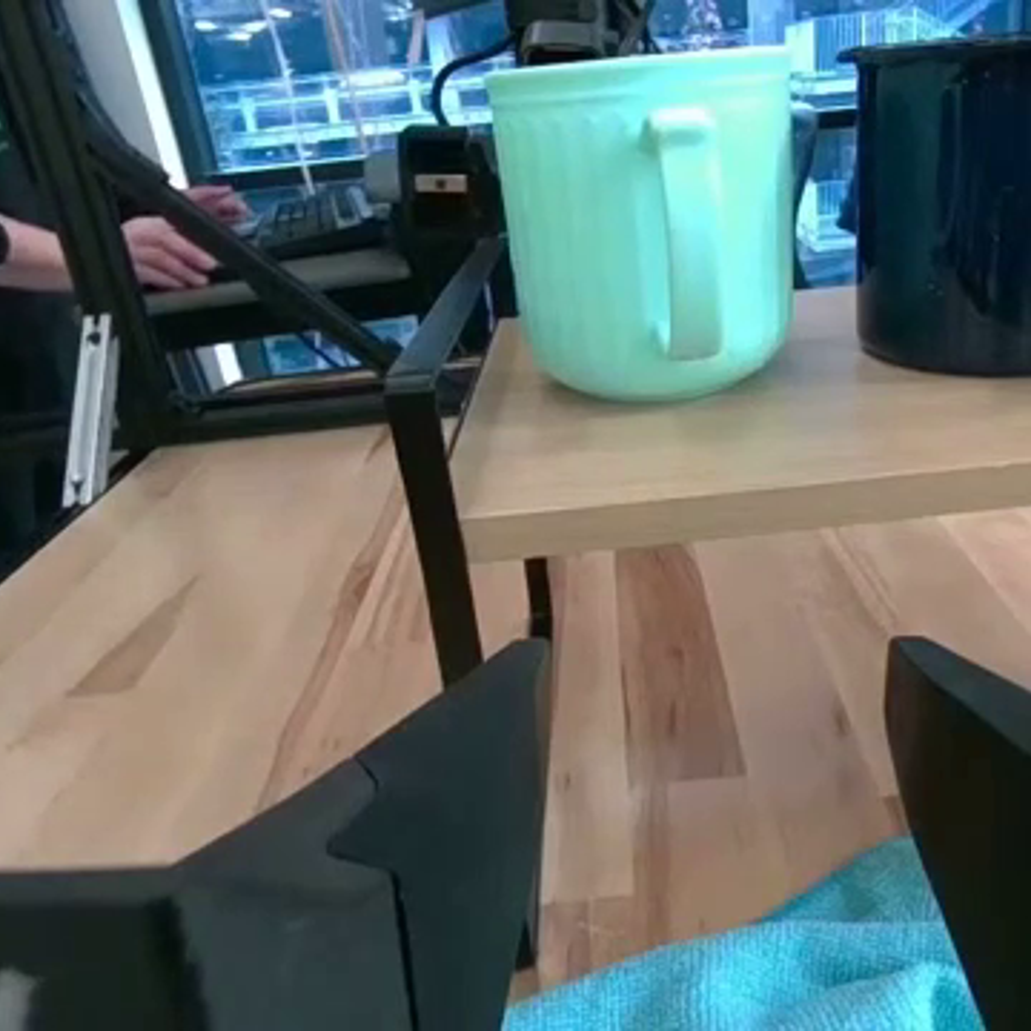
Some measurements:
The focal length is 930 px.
### Hit the handle at <685, 133> sideways toward the farthest side edge of the frame. Which way is that, right or left?
left

### If the blue cloth at <837, 963> had to be moved to sit on the centre marker, should it go left or right?
left

### If this image were displayed normally, would the handle at <685, 133> show up on the right or left half?
right

